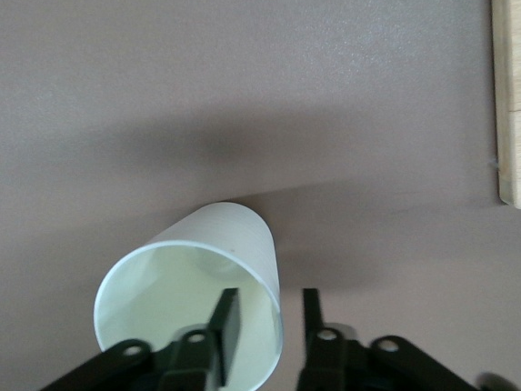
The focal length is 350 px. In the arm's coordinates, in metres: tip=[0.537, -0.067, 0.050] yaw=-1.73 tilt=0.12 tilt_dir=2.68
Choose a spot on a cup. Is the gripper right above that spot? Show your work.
Cup: pixel (195, 310)
Where the gripper would land: (269, 306)
Offset right in the image ~ -0.043 m
Offset up in the image ~ -0.018 m
Image right, in the arm's axes = (cos(yaw), sin(yaw)) = (cos(-1.73), sin(-1.73)) = (-0.159, -0.987)
Image up, in the arm's axes = (-sin(yaw), cos(yaw)) = (0.987, -0.159)
Move = offset right * image right + offset up * image up = -0.043 * (-0.159, -0.987) + (-0.018) * (0.987, -0.159) = (-0.011, 0.045) m
New position = tip + move = (0.537, -0.067) + (-0.011, 0.045) = (0.526, -0.022) m
Distance to move = sqrt((-0.011)**2 + 0.045**2) = 0.046 m
Lined up (within 0.02 m)? 0.046 >= 0.02, so no
